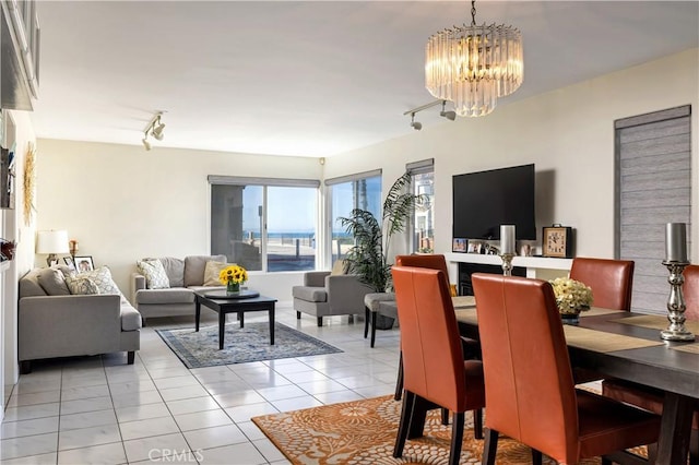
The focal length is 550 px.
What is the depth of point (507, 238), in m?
2.867
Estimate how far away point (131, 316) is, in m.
4.746
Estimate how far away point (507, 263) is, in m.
2.859
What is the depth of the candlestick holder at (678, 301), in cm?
216.8
